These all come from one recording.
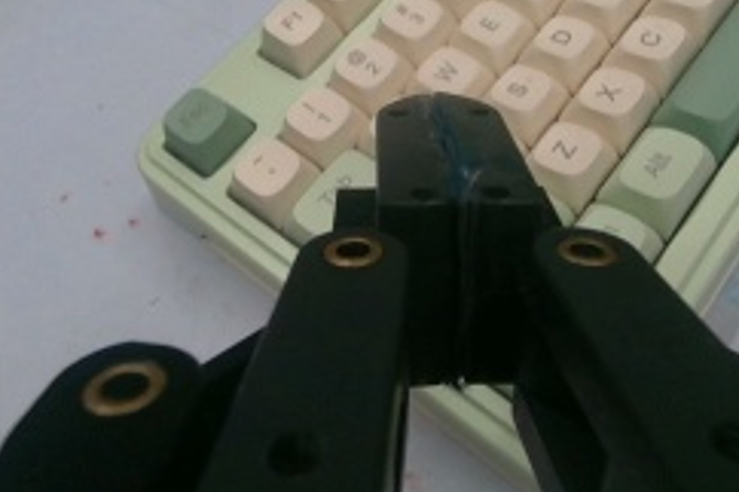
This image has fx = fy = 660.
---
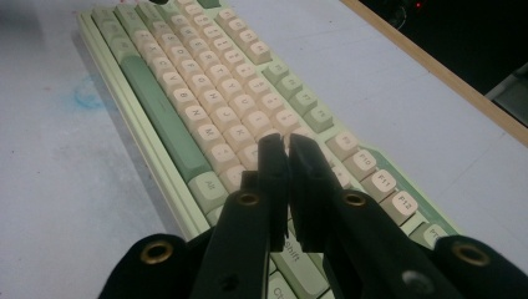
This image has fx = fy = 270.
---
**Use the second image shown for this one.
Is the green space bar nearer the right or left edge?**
left

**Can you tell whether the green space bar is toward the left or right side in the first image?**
right

